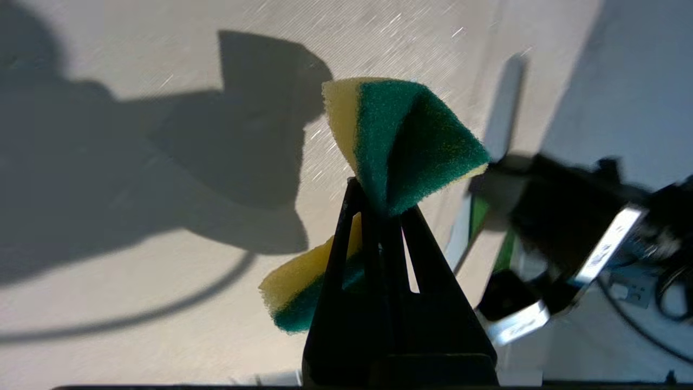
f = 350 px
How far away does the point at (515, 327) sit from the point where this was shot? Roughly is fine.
0.24 m
